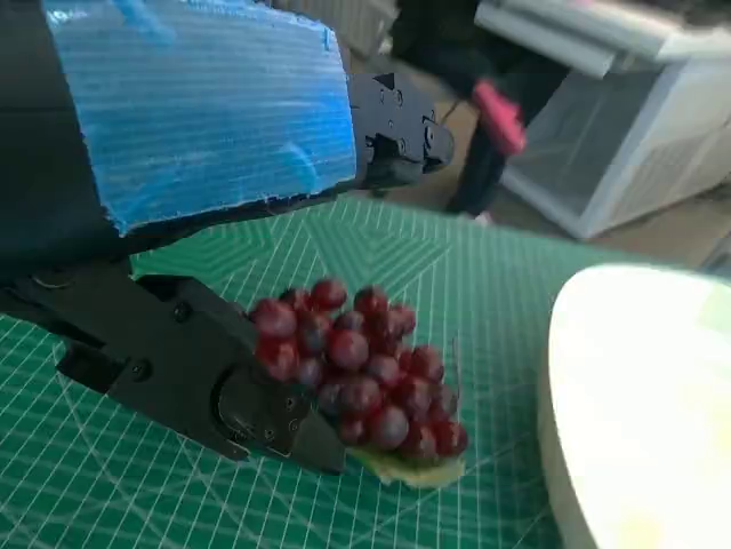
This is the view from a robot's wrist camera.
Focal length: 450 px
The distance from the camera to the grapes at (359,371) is 20.2cm.
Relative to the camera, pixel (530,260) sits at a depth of 36.5cm.
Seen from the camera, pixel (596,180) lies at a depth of 162.5cm.
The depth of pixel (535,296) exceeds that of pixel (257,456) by 11.8cm.
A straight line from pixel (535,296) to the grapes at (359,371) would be 18.6cm long.
